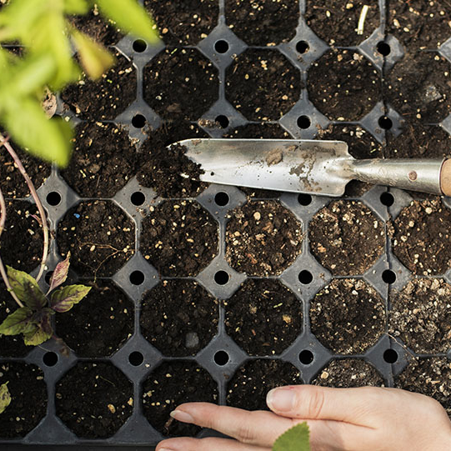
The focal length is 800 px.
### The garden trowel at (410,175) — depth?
Roughly 46.2 centimetres.

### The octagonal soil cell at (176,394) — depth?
Roughly 49.7 centimetres.

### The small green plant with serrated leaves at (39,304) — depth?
Roughly 47.5 centimetres.

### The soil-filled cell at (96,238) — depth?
Roughly 50.5 centimetres.

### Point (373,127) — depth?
Roughly 51.8 centimetres.

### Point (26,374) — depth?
Roughly 49.5 centimetres.

